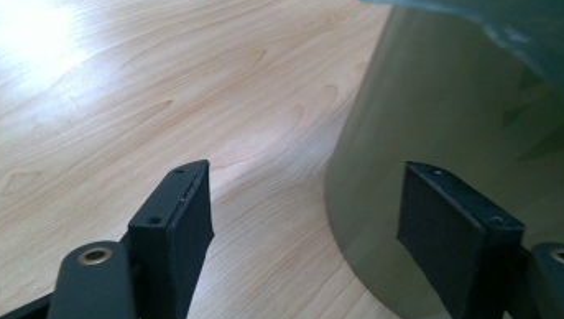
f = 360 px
Depth reading at the pale green bin near 428,110, in centimeters?
About 13.4 cm

How far are the spot at 15,7 and the pale green bin near 428,110 from each other, in centimeters?
About 30.1 cm

The spot at 446,224 and the spot at 421,130: which one is nearer to the camera?
The spot at 446,224

How far is the spot at 421,227 from me, looking through this camera, in centimeters?
About 9.3 cm

